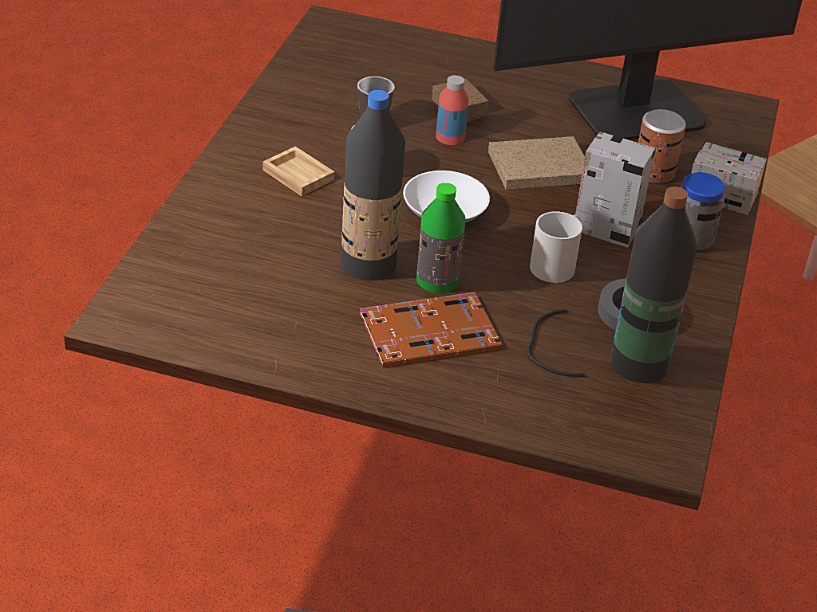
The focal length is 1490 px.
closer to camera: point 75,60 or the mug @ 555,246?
the mug @ 555,246

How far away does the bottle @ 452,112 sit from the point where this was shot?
~260 cm

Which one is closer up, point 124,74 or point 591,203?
point 591,203

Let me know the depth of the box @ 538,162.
~258 cm

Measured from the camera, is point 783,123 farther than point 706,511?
yes

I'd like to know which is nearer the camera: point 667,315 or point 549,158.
point 667,315

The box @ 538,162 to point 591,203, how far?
~19 cm

